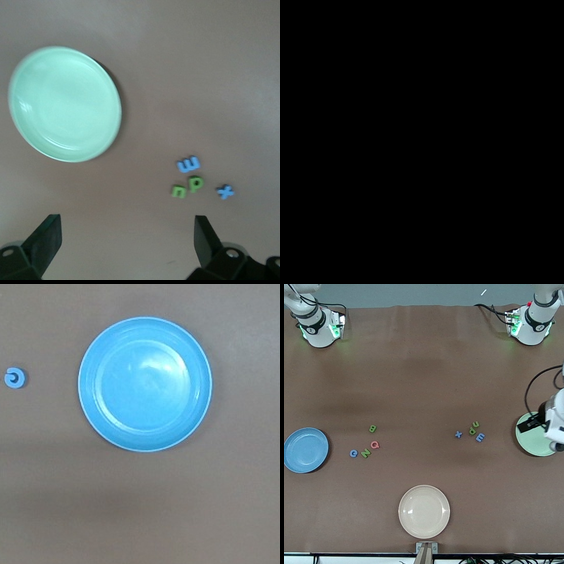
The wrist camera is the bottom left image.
1. Camera-to-blue plate @ x=145, y=382 range?
About 610 millimetres from the camera.
2. what depth is point x=225, y=340 at
Around 596 millimetres.
3. Camera-to-point x=196, y=369 range?
Close to 597 millimetres.
4. What is the distance between the camera and point x=195, y=397?
600 millimetres from the camera.
5. i need the depth for point x=271, y=421
Maybe 601 millimetres.
6. Is point x=217, y=494 more distant from the camera than 820 millimetres? Answer yes or no.
No.
7. Does point x=231, y=532 fall at a range of less than 300 millimetres from the camera? Answer yes or no.
No.
8. Check: point x=188, y=370 nearer than 300 millimetres to camera? Answer yes or no.
No.
